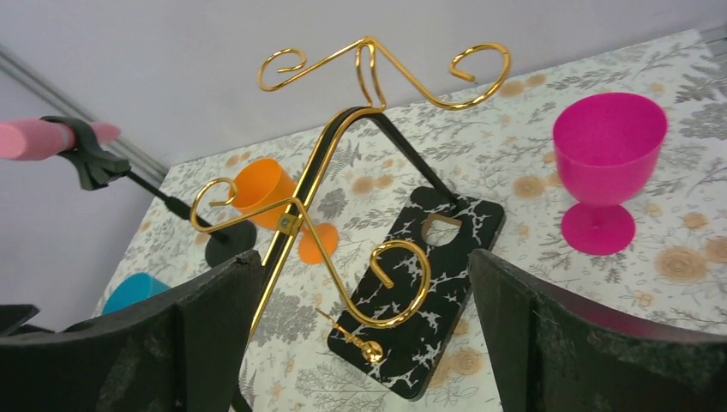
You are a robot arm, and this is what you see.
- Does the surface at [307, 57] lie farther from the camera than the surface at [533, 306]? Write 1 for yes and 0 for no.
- 1
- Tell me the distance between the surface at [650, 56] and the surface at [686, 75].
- distance from the surface at [650, 56] to the surface at [686, 75] is roughly 61 mm
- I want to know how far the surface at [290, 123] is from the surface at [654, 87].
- The estimated distance from the surface at [654, 87] to the surface at [290, 123] is 629 mm.
